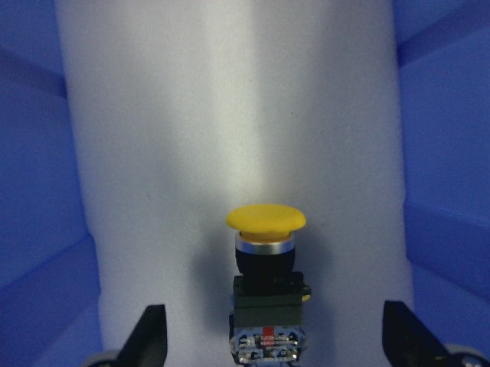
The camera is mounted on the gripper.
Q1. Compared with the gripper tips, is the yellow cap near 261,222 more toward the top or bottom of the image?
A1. top

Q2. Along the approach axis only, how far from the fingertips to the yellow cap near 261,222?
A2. 13 mm

